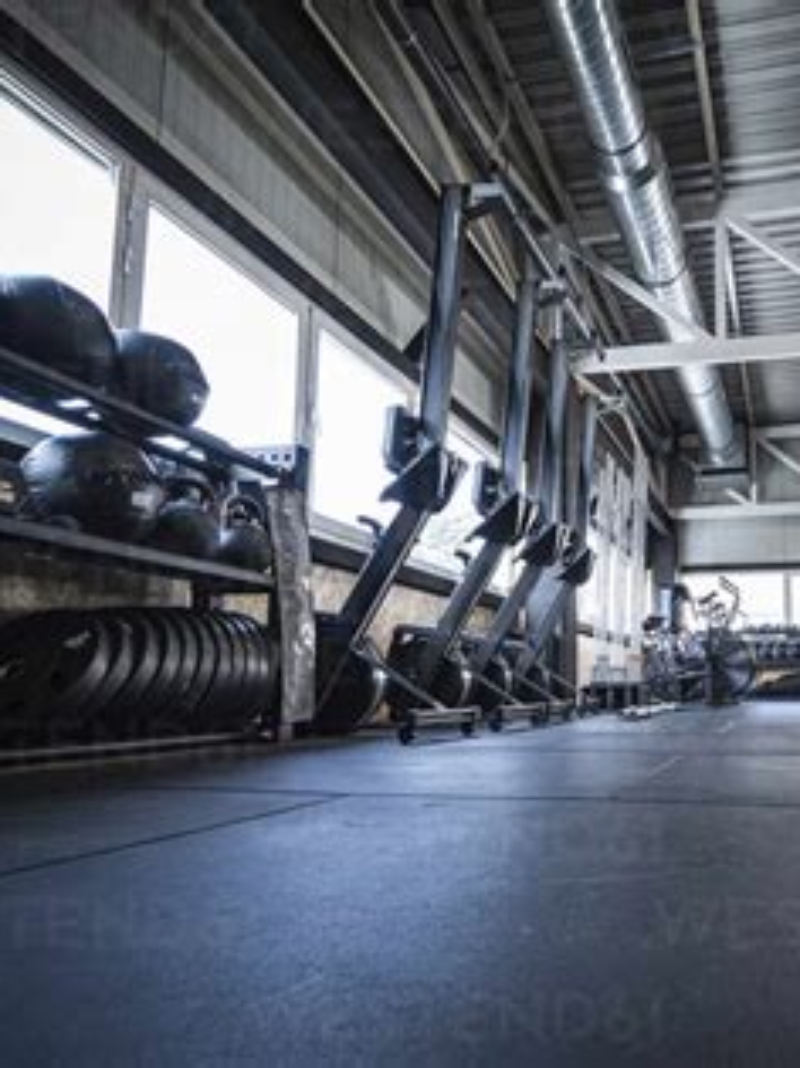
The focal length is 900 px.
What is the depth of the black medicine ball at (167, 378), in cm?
273.8
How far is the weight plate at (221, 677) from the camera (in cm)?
290.0
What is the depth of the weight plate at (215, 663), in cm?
283.2
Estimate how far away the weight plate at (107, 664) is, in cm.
239.9
